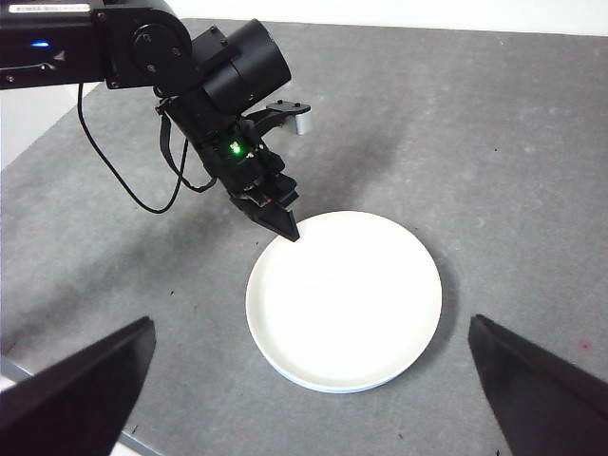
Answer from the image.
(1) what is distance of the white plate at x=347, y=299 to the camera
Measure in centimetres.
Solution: The white plate at x=347, y=299 sits about 47.8 cm away.
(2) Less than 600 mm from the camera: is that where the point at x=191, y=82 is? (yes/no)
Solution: yes
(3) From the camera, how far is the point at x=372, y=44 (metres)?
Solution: Looks like 0.785 m.
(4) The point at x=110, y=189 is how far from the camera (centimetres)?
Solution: The depth is 67.9 cm.
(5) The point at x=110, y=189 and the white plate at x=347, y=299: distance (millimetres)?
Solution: They're about 433 mm apart.
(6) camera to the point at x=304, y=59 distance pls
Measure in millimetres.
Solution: About 799 mm.
